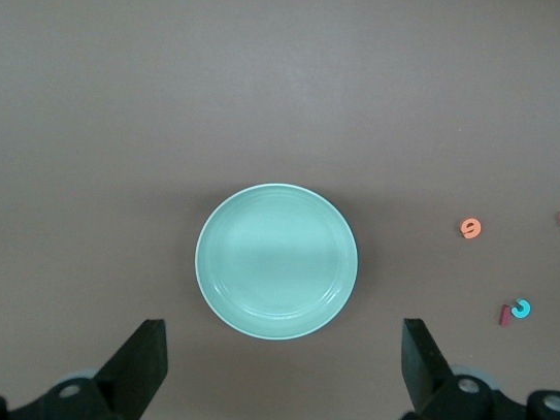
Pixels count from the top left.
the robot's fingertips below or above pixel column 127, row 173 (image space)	below
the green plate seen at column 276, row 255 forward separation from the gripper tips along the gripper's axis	34 centimeters
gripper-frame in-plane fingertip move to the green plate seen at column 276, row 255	3 centimeters to the left and 7 centimeters down
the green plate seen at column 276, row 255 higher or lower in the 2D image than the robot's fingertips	higher
